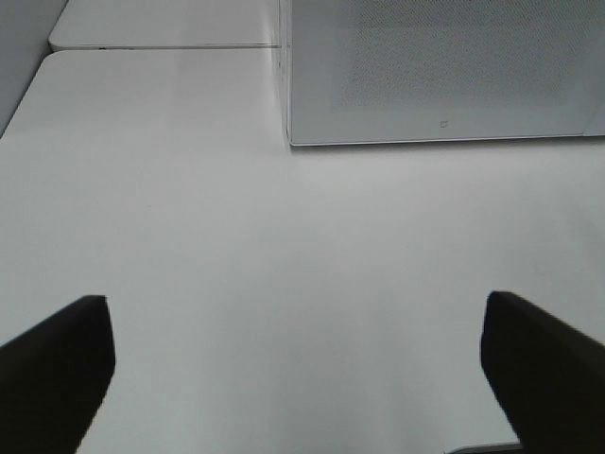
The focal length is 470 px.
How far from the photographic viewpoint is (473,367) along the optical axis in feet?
1.22

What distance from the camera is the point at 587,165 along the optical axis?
0.52 meters

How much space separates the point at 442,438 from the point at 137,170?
0.39 m

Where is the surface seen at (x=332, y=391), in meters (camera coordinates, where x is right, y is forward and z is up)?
(0.024, 0.357, -0.141)

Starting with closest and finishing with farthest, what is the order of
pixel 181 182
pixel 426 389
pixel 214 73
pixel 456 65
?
pixel 426 389, pixel 456 65, pixel 181 182, pixel 214 73

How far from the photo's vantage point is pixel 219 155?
52.8 centimetres

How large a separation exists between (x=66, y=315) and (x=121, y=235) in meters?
0.37

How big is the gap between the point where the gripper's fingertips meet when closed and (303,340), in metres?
0.27

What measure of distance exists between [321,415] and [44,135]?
440 millimetres

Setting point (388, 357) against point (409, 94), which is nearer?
point (388, 357)

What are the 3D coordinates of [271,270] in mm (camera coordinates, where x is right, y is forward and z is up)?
(-27, 428, -58)

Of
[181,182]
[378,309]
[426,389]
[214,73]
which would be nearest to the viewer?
[426,389]

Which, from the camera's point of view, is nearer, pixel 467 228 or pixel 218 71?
pixel 467 228

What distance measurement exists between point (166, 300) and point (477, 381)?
262 millimetres

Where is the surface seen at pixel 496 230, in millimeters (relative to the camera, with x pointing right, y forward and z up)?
(192, 460, -23)

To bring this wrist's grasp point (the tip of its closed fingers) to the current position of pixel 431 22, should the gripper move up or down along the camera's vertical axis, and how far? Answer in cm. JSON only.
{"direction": "up", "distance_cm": 19.4}

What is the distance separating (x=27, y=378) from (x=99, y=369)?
0.03m

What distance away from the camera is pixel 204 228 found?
1.506ft

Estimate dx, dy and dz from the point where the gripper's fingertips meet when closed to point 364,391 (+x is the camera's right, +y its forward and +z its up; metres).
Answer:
(0.049, 0.237, -0.109)

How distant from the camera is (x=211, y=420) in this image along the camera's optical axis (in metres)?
0.34

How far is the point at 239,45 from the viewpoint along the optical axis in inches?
26.66

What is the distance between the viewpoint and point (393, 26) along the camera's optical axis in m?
0.41

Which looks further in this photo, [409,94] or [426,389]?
[409,94]

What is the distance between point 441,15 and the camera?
0.41 meters

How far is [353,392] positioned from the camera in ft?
1.17

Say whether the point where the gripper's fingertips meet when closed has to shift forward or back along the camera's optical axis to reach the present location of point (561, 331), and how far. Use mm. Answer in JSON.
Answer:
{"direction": "back", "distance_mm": 25}

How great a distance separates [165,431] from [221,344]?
7.3cm
